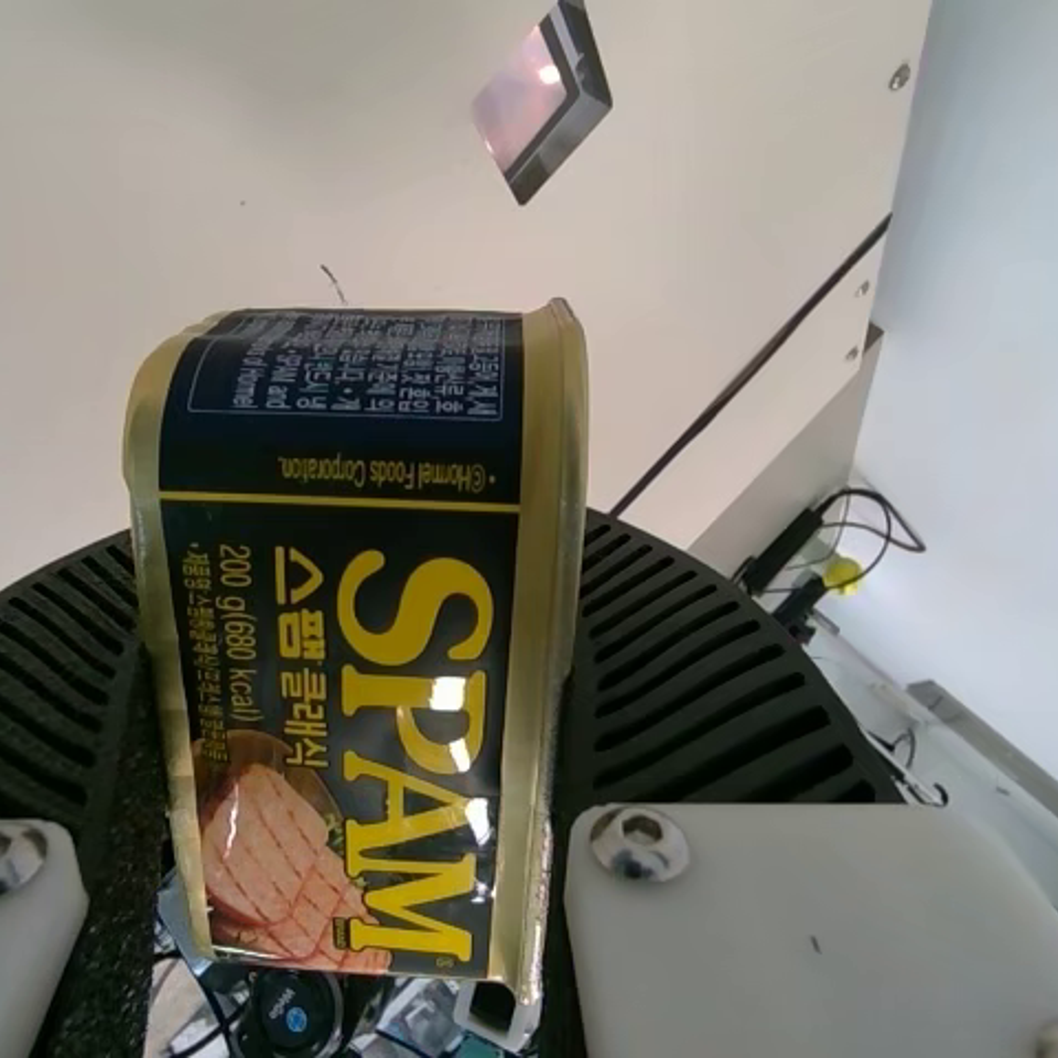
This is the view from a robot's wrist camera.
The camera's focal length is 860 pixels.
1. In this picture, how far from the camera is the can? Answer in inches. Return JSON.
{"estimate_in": 3.8}
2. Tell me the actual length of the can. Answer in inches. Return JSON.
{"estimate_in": 3.4}
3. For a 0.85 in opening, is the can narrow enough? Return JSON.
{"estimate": false}
